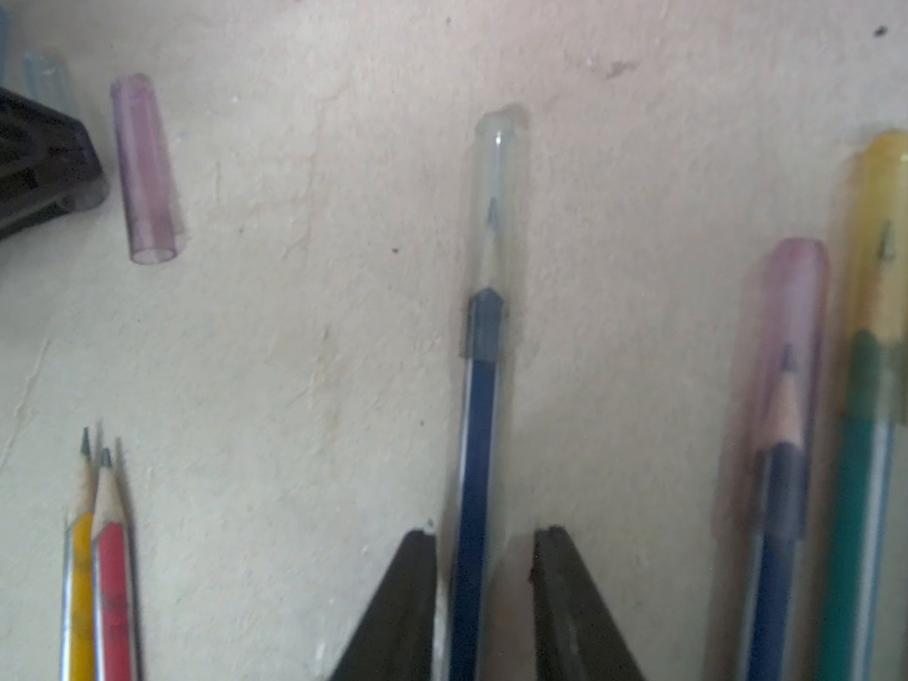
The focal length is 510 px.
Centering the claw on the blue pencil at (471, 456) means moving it 0.3 centimeters to the left and 1.3 centimeters up.
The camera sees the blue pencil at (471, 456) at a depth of 10.2 centimeters.
